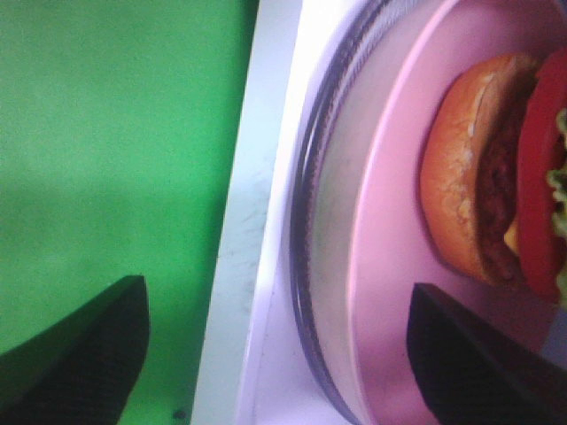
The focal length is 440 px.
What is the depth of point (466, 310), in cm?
10.3
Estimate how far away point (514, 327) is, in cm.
24.8
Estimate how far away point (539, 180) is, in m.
0.154
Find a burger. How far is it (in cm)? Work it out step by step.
Location: (493, 176)
Edge pixels: (493, 57), (493, 283)
Size in pixels = 283 - 57 = 226 px
Actual size: about 9.2 cm
Depth = focal length * actual size / size in pixels = 440 * 9.2 / 226 = 17.9 cm
